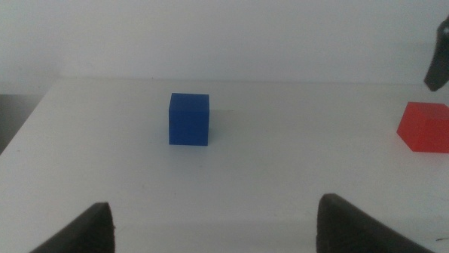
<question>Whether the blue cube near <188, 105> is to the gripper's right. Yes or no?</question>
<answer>no</answer>
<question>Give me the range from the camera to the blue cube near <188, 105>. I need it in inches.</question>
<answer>16.7</answer>
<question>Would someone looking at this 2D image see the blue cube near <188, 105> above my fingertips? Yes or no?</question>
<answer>yes</answer>
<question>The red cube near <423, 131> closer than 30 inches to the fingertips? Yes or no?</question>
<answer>yes</answer>
